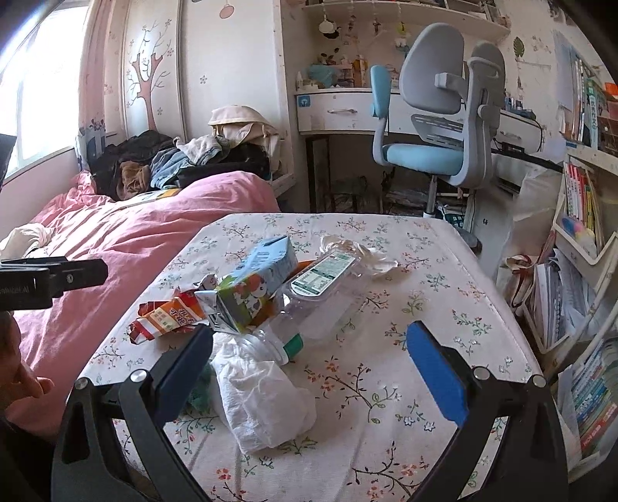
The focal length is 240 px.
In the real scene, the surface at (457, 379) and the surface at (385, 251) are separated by 31 centimetres, point to point.
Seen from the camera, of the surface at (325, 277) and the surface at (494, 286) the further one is the surface at (494, 286).
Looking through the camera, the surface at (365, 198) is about 133 centimetres away.
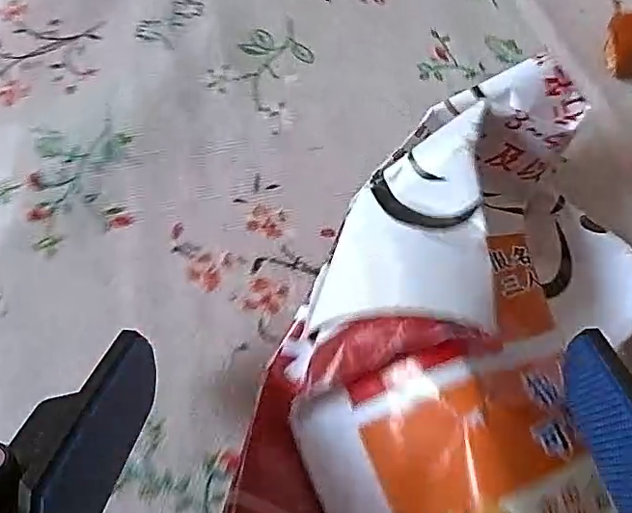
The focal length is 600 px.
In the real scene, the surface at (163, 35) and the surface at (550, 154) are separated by 12 centimetres, point to point.
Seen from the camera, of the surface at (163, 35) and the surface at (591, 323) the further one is the surface at (163, 35).
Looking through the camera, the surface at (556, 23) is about 18 centimetres away.
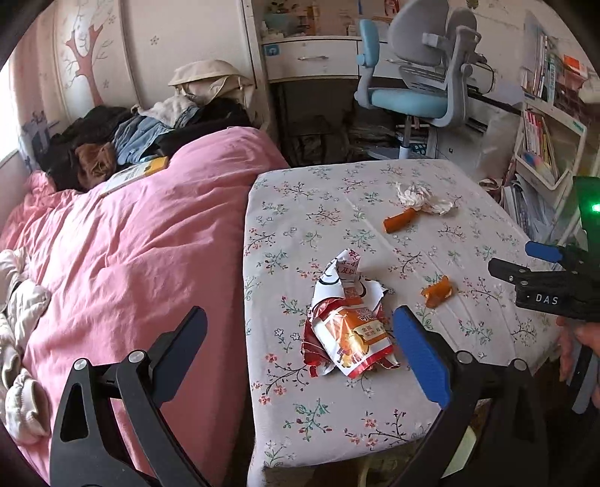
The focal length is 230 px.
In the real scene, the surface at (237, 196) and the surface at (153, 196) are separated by 16 centimetres, point to point.
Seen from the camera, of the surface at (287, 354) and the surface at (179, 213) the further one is the surface at (179, 213).
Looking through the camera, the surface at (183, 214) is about 34 centimetres away.
